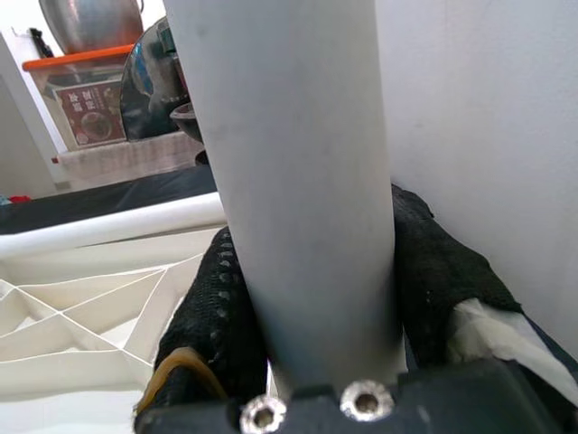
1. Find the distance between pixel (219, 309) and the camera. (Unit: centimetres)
6.3 centimetres
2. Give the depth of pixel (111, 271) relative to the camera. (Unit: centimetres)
34.0 centimetres
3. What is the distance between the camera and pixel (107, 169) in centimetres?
71.7 centimetres
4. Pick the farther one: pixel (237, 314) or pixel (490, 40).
pixel (490, 40)
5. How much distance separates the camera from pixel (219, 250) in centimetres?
7.5 centimetres
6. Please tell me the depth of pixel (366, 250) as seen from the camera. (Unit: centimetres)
6.4 centimetres
